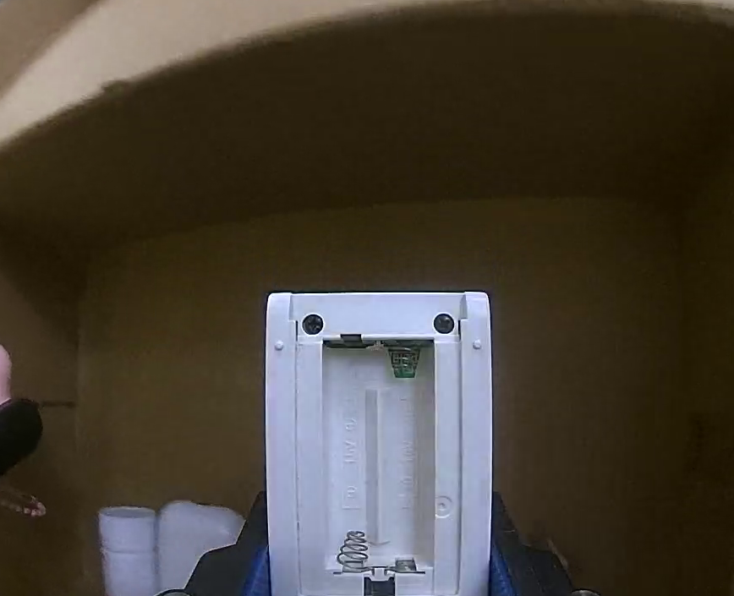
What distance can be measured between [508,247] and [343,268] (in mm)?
61

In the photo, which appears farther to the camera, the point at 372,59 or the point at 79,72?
the point at 79,72

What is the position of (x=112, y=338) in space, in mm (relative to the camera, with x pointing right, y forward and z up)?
(-122, 229, -16)

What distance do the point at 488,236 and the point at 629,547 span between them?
0.120 metres

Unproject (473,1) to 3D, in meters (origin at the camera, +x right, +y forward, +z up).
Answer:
(0.020, 0.088, 0.059)

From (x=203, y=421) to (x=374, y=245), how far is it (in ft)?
0.327

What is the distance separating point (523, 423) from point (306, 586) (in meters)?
0.100

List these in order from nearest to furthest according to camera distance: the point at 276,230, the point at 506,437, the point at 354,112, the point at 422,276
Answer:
1. the point at 354,112
2. the point at 506,437
3. the point at 422,276
4. the point at 276,230

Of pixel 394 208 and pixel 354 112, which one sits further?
pixel 394 208

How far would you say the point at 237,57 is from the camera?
0.345ft

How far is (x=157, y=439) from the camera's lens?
0.688 feet

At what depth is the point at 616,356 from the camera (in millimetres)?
160

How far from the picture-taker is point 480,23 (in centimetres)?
9.2

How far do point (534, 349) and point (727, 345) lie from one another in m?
0.066

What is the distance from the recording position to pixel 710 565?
11.1 centimetres

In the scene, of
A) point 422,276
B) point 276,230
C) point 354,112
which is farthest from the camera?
point 276,230

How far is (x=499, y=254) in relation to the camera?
0.587 feet

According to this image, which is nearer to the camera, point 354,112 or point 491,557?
point 491,557

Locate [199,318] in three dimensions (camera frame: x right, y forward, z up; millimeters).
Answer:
(-71, 214, -7)

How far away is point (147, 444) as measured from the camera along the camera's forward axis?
0.211 meters

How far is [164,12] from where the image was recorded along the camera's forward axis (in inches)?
5.55

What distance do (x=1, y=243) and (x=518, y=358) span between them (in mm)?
222

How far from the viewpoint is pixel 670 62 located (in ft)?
0.299
